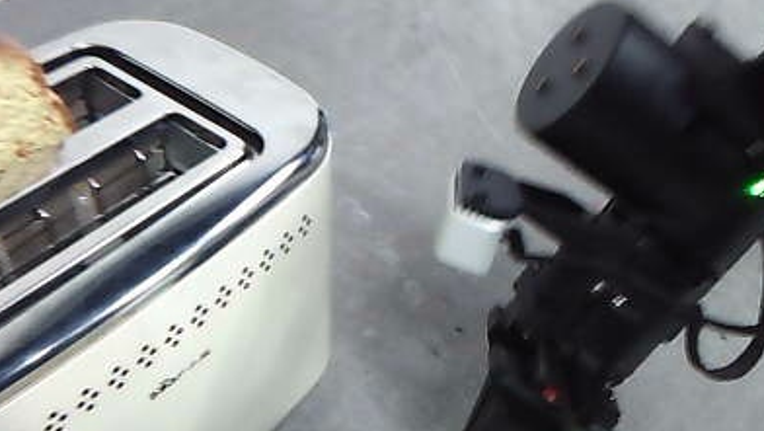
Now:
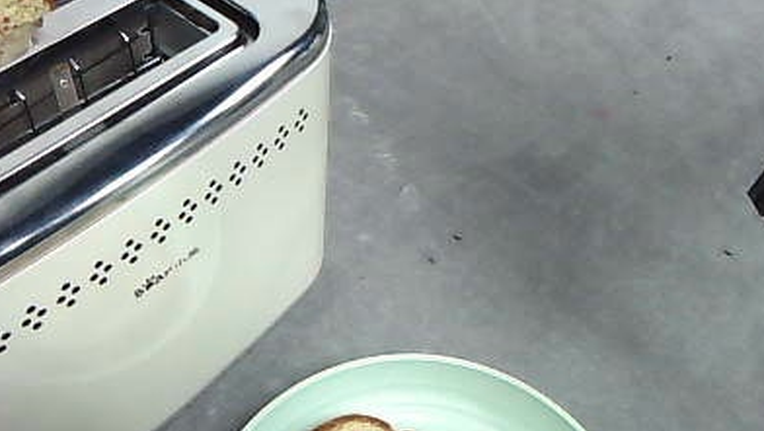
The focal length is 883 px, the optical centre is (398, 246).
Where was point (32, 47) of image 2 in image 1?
[53, 170]
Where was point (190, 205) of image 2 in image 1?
[201, 310]
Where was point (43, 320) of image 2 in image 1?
[64, 425]
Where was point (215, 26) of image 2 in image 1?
[223, 142]
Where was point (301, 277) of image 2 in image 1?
[308, 374]
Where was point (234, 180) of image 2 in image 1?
[243, 285]
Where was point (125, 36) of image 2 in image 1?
[140, 154]
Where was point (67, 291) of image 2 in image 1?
[86, 396]
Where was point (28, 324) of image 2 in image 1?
[50, 429]
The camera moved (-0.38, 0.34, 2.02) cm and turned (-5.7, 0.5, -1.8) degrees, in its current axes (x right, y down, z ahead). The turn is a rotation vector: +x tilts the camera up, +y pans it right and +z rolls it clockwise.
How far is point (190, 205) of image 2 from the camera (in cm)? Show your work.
Match in image 1: (201, 310)
Lens distortion: small
Without the rotation = (201, 310) rotated by (5.7, -0.5, 1.8) degrees = (193, 216)
Disparity in y = 216 − 205 = 11 px
Pixels from centre = 216 − 246 = -30 px
Depth = (focal length × move down − pixels from centre × move ahead) ÷ disparity = (883 × 0.34 − (-30) × 2.02) ÷ 11 = (300.22 − (-60.6)) ÷ 11 = 360.82 ÷ 11 = 32.8 cm
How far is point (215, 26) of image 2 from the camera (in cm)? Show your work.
Match in image 1: (223, 142)
Lens distortion: small
Without the rotation = (223, 142) rotated by (5.7, -0.5, 1.8) degrees = (217, 46)
Disparity in y = 46 − 26 = 20 px
Pixels from centre = 46 − 246 = -200 px
Depth = (focal length × move down − pixels from centre × move ahead) ÷ disparity = (883 × 0.34 − (-200) × 2.02) ÷ 20 = (300.22 − (-404)) ÷ 20 = 704.22 ÷ 20 = 35.2 cm
